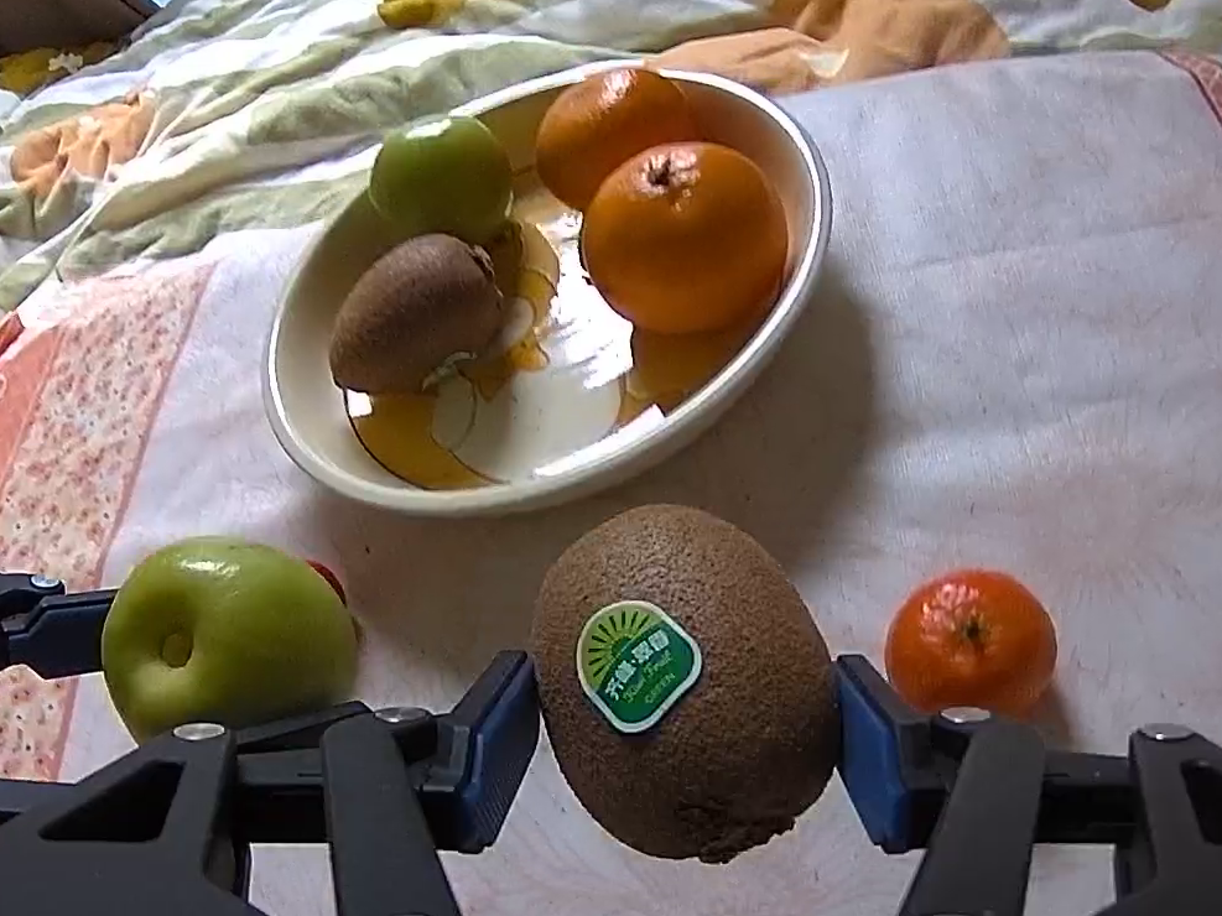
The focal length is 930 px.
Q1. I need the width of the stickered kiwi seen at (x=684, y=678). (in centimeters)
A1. 4.1 centimeters

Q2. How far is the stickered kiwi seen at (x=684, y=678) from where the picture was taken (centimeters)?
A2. 12.1 centimeters

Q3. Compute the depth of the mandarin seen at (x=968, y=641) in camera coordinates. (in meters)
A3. 0.188 meters

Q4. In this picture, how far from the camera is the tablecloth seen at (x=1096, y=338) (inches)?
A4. 10.1 inches

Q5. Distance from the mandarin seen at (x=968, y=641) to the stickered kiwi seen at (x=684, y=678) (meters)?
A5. 0.092 meters

